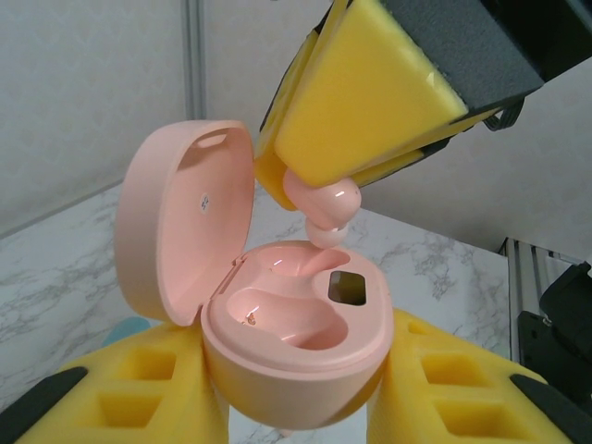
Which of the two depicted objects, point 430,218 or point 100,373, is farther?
point 430,218

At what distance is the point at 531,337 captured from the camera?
477 mm

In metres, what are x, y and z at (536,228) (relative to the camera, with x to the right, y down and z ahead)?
(0.456, 0.014, 0.672)

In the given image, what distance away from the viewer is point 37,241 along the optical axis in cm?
54.1

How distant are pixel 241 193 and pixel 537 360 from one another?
1.586 feet

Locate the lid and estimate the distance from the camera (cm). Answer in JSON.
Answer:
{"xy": [190, 227], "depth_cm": 8.2}

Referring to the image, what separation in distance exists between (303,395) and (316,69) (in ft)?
0.21

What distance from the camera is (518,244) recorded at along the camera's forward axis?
27.06 inches

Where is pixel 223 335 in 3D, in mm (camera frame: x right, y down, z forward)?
(-13, 21, 66)

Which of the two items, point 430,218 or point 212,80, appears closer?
point 430,218

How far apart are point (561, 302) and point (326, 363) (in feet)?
1.39

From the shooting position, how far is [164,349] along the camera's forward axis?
0.07 m

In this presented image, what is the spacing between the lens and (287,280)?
0.09 meters

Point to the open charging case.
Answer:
[296,347]

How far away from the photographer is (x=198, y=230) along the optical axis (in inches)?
3.43

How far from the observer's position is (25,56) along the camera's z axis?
514 millimetres

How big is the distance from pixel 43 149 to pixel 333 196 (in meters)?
0.66

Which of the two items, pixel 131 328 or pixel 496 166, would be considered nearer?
pixel 131 328

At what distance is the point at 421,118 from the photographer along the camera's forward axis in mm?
77
